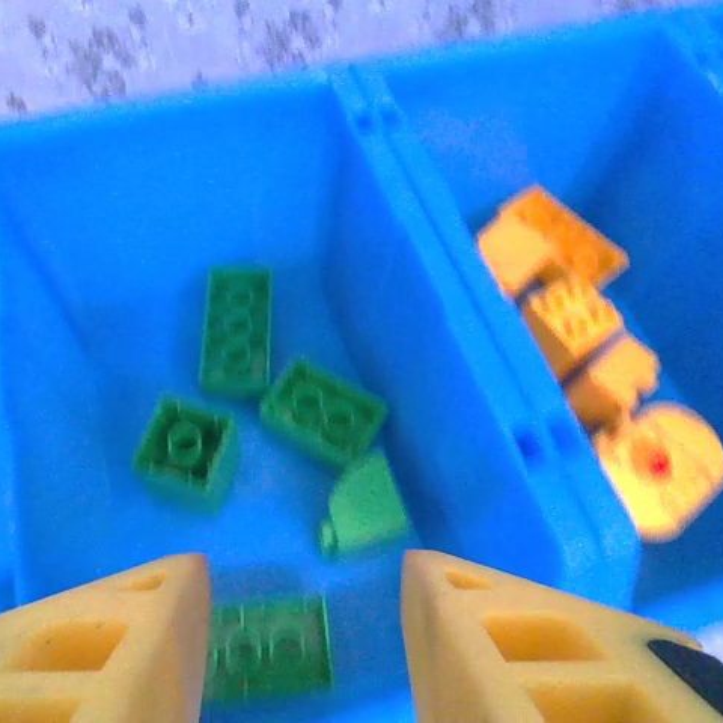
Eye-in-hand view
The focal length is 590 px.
Q1. What is the full left/right, up/down, forward/back move of the jaws toward the blue bin at (351,179)?
[A] left 2.0 centimeters, down 3.5 centimeters and forward 18.2 centimeters
[B] right 2.0 centimeters, down 3.5 centimeters and forward 18.2 centimeters
[C] left 2.0 centimeters, up 3.5 centimeters and forward 18.2 centimeters
[D] right 2.0 centimeters, up 3.5 centimeters and forward 18.2 centimeters
A1. D

Q2. Relative to the gripper, how far over to the left or right is the green plastic brick at (332,417), in cm?
A2. right 1.4 centimeters

Q3. How far forward is the small green brick at (368,518), measured from the fingertips along where the gripper points?
[A] 5.2 centimeters
[B] 11.2 centimeters
A3. B

Q4. what's the side-to-side gap from the fingers to the small green brick at (368,518)
[A] right 2.6 centimeters
[B] left 2.6 centimeters
A4. A

